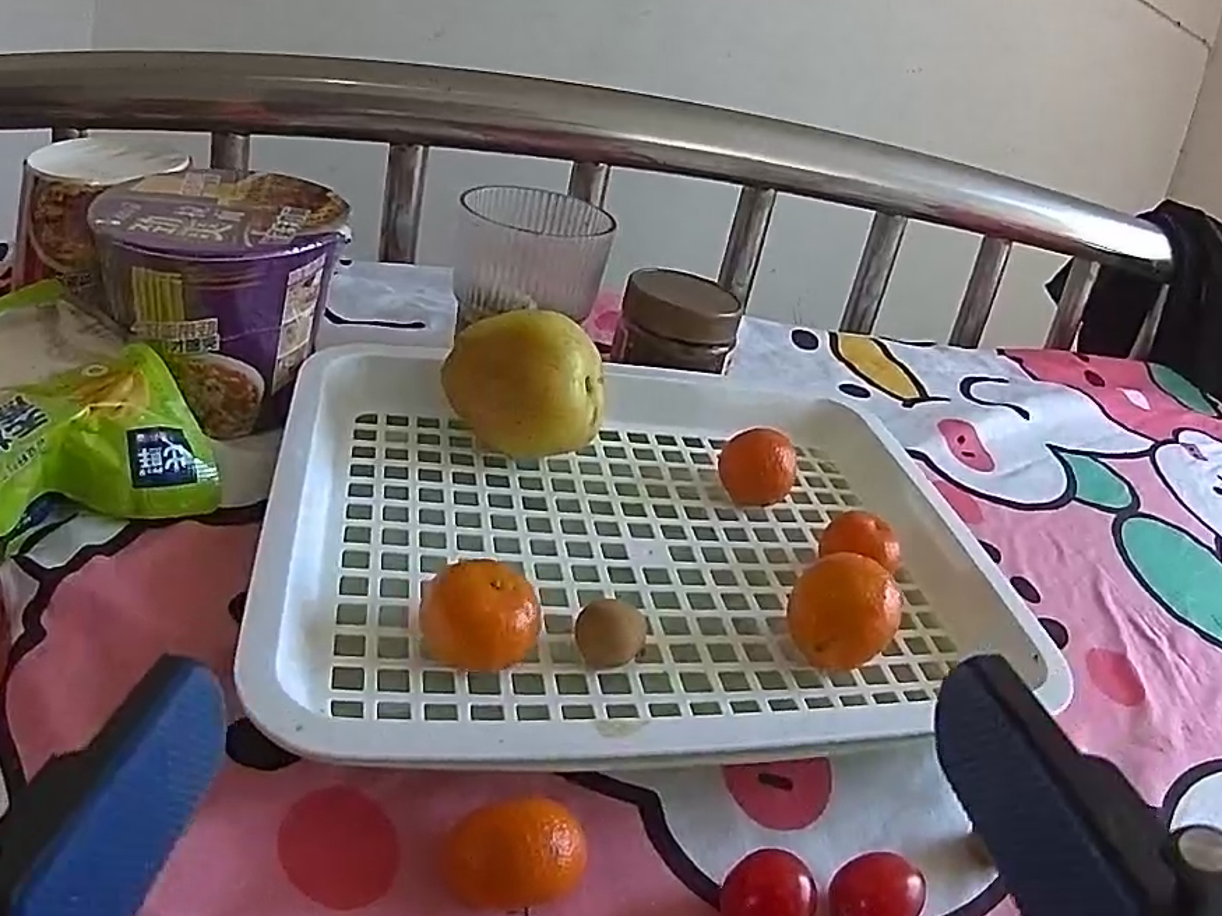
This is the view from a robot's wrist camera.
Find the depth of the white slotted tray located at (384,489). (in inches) 14.7 inches
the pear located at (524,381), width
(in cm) 7.4 centimeters
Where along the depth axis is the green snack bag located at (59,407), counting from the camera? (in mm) 293 millimeters
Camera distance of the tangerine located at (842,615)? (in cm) 30.3 centimeters
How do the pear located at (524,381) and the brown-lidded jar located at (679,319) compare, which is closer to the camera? The pear
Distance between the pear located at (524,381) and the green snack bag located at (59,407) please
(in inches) 7.9 inches
